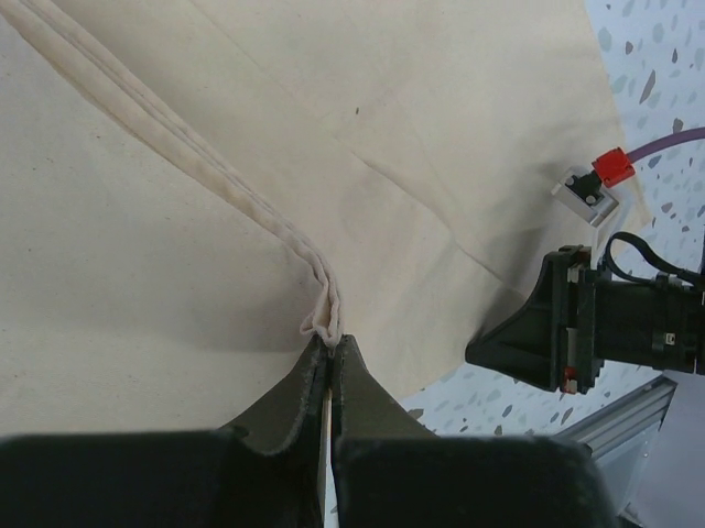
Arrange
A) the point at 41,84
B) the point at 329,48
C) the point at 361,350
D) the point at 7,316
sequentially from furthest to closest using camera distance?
the point at 361,350, the point at 329,48, the point at 7,316, the point at 41,84

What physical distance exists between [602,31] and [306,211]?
263mm

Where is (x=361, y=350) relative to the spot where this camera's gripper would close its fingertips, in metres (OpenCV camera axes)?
(0.010, 0.030, 0.133)

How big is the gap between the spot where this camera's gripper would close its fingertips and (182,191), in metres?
0.113

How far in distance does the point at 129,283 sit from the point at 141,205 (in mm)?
40

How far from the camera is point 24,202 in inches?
7.03

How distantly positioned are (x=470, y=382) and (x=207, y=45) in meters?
0.343

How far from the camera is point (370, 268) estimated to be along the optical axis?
0.892 feet

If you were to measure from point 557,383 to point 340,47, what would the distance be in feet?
0.880

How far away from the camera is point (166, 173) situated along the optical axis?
0.199m

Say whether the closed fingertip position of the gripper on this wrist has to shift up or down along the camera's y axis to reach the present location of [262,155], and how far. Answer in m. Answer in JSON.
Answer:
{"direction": "up", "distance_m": 0.083}

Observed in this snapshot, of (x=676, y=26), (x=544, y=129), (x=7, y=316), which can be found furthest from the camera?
(x=676, y=26)

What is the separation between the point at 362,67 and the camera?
236 millimetres

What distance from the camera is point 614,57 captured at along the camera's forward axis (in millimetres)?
331

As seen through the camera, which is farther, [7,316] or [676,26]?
[676,26]

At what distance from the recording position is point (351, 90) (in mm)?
237

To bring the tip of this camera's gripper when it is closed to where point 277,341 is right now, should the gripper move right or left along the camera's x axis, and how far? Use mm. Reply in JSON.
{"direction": "left", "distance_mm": 41}

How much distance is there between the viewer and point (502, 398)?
44.2cm

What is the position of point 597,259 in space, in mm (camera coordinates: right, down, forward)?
(160, -6, 288)

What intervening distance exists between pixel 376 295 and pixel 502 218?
13.2cm

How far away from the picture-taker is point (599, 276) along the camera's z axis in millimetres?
293

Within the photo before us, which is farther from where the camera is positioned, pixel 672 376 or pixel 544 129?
pixel 672 376

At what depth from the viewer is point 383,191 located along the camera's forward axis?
0.269 metres

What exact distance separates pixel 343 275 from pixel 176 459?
9.09 inches

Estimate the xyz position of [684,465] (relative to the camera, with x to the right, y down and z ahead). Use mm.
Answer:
(514, 314, 672)

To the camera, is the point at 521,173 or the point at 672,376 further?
the point at 672,376

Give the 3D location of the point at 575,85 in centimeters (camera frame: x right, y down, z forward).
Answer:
(16.3, -13.8, 32.1)
